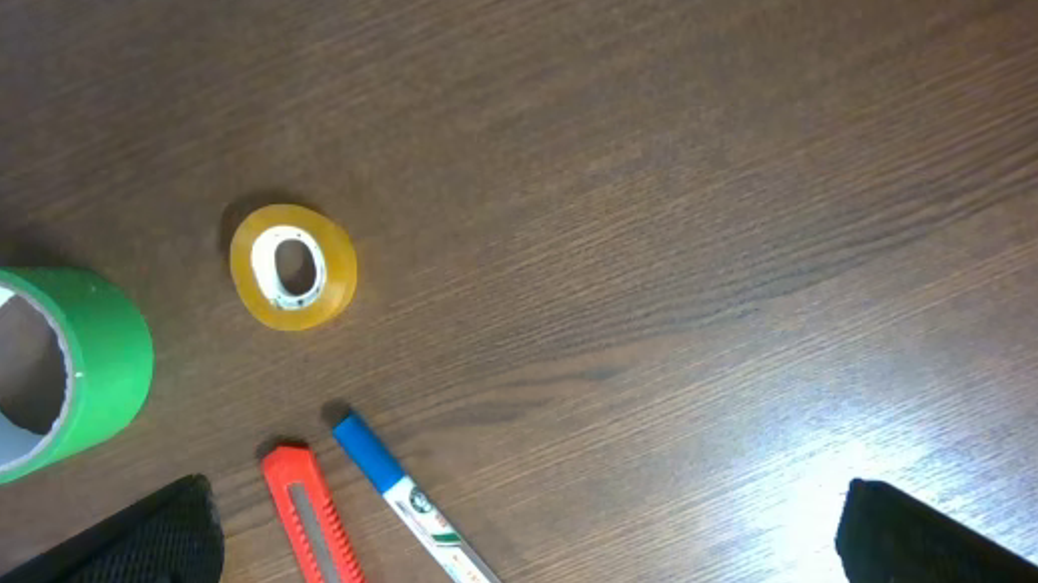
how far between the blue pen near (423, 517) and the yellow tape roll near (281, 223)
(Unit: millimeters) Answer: 149 millimeters
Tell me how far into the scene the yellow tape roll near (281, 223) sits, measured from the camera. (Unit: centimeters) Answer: 29 centimeters
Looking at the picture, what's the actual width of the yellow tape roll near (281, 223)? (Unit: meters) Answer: 0.05 meters
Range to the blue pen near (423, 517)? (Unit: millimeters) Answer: 300 millimeters
